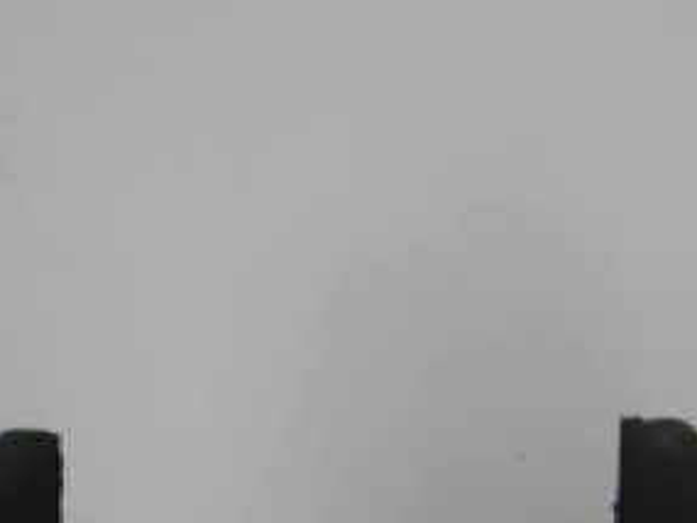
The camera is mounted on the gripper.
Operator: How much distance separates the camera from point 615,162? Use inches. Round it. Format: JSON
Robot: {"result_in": 18}
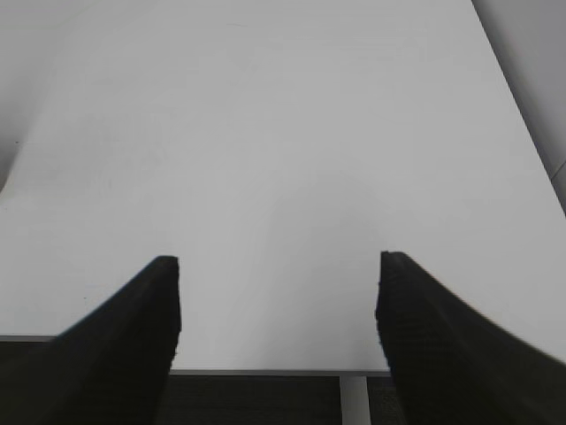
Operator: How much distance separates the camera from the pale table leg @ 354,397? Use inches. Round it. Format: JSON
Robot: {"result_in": 40}
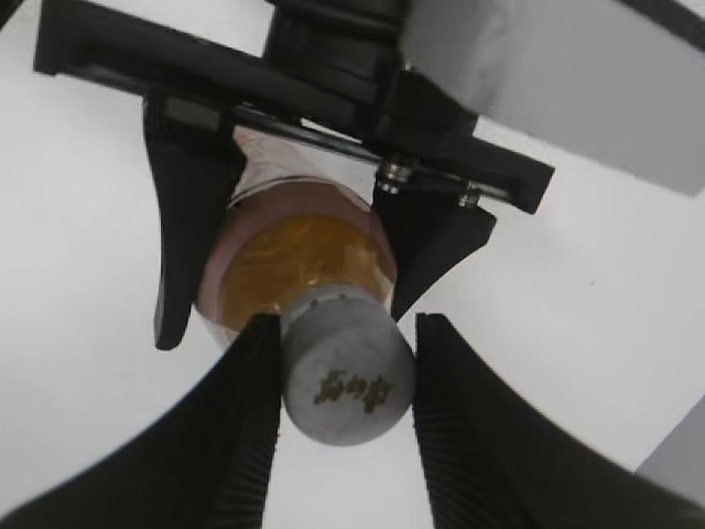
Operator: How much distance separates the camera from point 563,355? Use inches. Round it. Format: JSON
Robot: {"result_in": 16}
